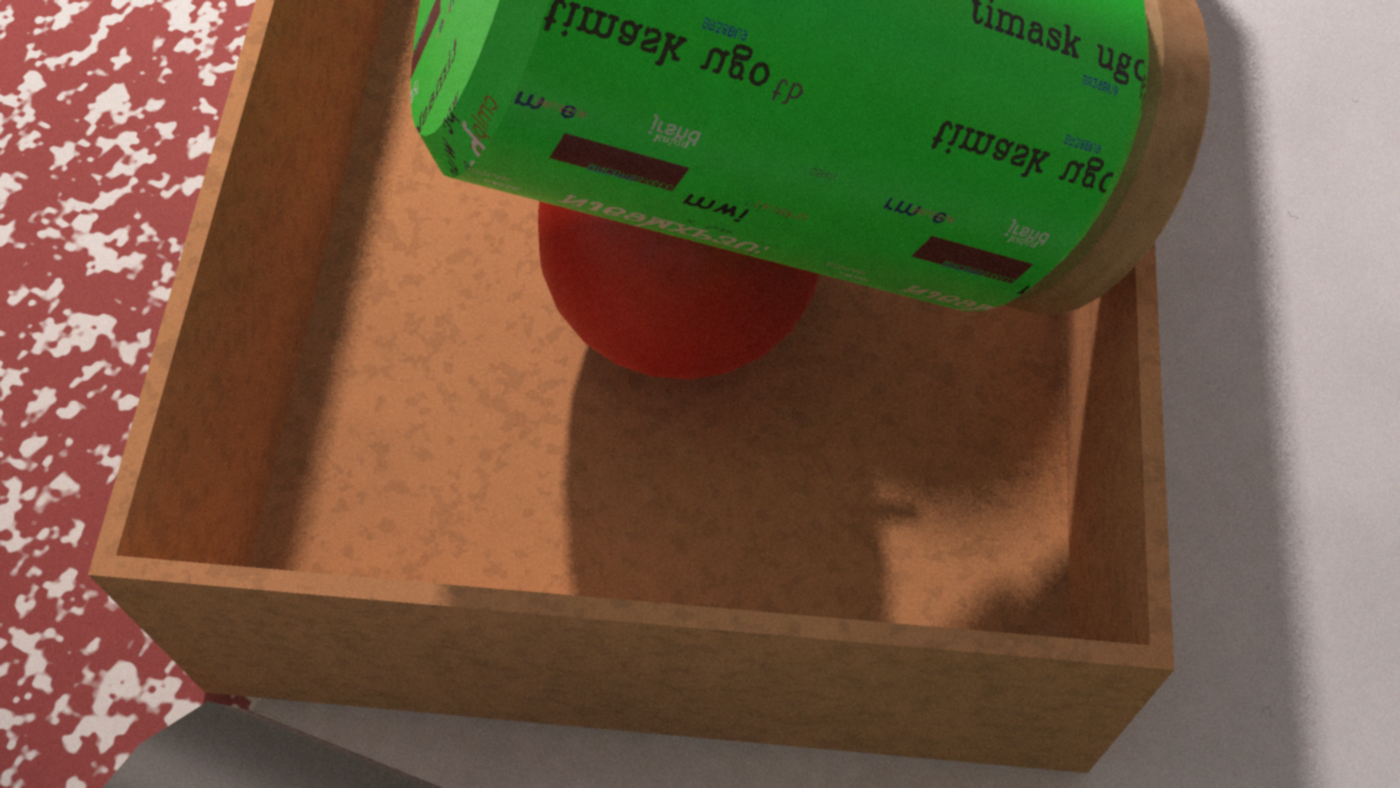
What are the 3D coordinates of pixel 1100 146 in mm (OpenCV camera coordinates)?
(72, -44, 281)

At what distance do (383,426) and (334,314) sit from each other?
0.036 m

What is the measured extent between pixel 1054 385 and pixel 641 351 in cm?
10.8

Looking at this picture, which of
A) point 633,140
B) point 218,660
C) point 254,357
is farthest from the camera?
point 254,357

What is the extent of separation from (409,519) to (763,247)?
13.0cm

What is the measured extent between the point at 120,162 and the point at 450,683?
18.8 cm

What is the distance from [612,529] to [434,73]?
132mm

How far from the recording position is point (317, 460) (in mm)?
382

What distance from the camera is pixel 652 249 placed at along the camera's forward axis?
33.5cm

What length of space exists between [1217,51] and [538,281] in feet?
0.664

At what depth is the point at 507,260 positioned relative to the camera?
0.408 m

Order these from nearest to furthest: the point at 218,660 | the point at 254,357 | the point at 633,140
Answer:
the point at 633,140 < the point at 218,660 < the point at 254,357

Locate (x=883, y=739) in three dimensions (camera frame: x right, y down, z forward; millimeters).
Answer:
(40, 75, 340)

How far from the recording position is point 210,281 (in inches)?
13.03

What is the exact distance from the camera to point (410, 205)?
417 mm

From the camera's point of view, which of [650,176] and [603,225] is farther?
[603,225]

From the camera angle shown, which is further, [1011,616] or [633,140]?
[1011,616]

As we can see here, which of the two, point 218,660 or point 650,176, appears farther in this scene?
point 218,660

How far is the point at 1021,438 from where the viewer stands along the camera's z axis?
0.383 meters

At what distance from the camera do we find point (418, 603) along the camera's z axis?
11.38 inches

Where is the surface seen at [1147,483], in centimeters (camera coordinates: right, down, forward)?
(8.5, 1.7, 29.9)

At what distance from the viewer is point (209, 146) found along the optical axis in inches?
16.93

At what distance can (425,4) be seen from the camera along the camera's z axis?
300mm
